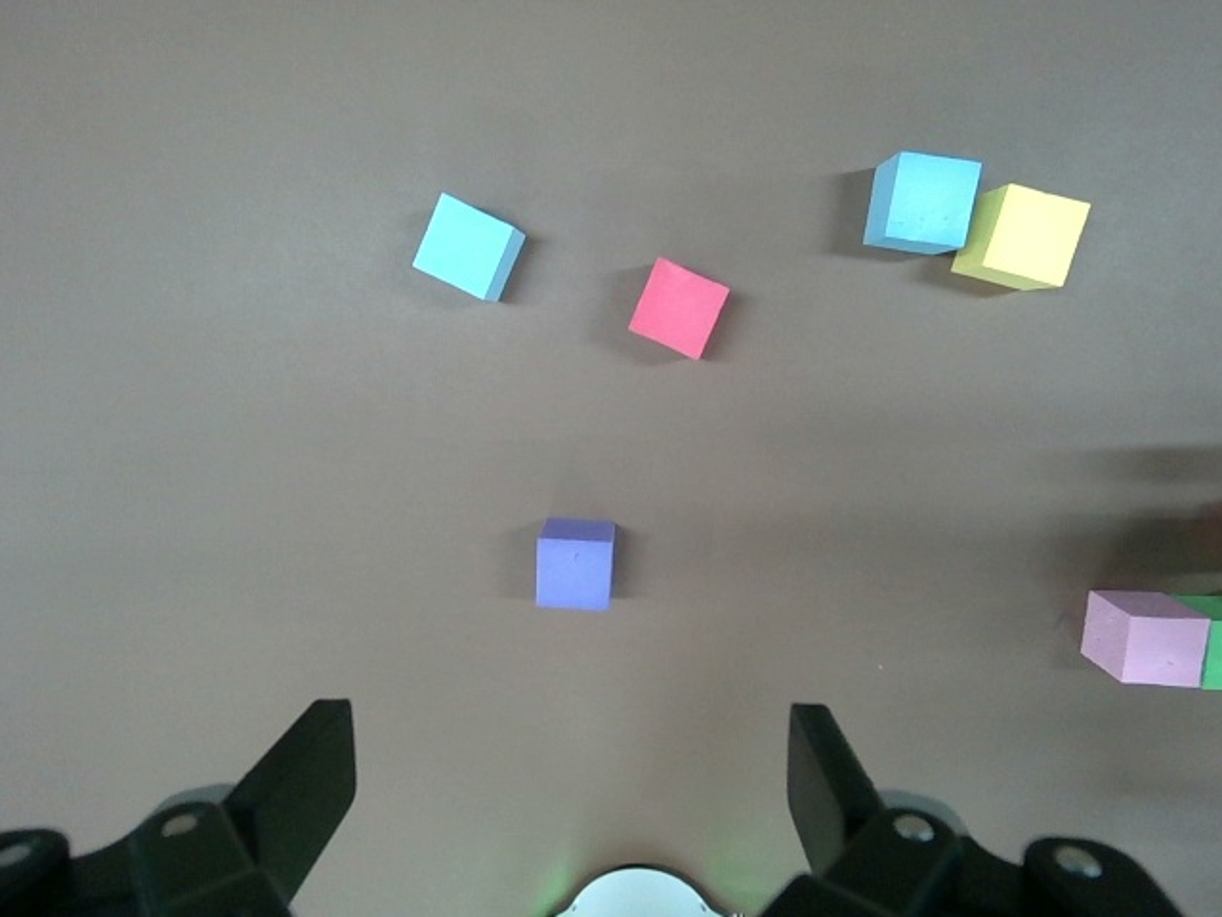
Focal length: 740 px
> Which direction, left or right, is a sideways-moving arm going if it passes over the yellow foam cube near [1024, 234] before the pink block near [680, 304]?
left
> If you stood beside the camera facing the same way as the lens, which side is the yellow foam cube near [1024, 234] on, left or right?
right
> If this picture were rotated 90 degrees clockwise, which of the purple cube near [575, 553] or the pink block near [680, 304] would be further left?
the purple cube
